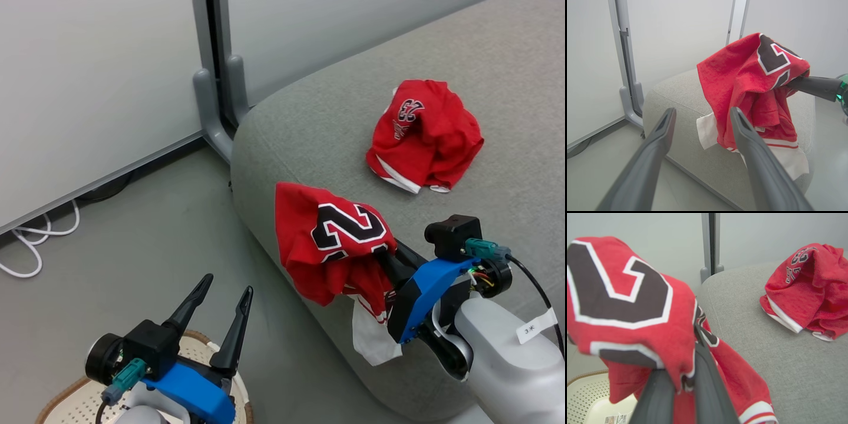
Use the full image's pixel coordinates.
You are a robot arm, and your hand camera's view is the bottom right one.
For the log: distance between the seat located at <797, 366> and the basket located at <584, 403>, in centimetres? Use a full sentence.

The seat located at <797, 366> and the basket located at <584, 403> are 64.9 centimetres apart.

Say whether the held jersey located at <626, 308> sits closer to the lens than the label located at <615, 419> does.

yep

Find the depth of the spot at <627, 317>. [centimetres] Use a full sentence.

In camera coordinates, the spot at <627, 317> has a depth of 5.6 centimetres.

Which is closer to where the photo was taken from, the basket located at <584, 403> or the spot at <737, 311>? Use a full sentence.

Comparing how far the basket located at <584, 403> and the spot at <737, 311> are from the camera, the nearer is the spot at <737, 311>.

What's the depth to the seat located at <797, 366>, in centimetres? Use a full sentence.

Relative to the camera, the seat located at <797, 366> sits at a depth of 22.2 centimetres.

